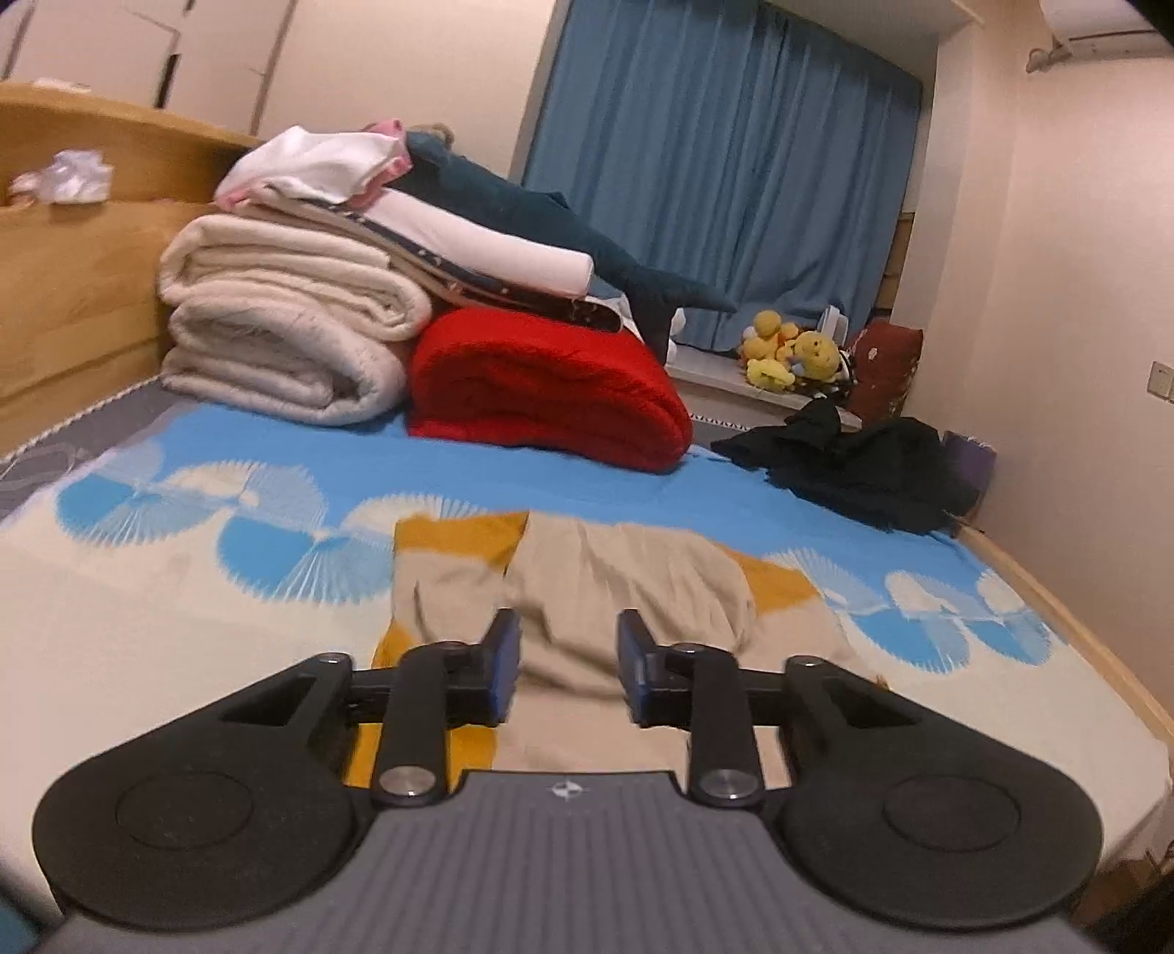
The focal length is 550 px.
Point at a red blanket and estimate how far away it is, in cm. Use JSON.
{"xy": [511, 379], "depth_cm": 101.4}
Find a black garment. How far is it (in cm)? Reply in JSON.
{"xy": [890, 475], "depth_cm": 119.7}
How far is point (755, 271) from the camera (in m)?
2.178
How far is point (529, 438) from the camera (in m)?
1.092
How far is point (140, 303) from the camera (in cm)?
83.8
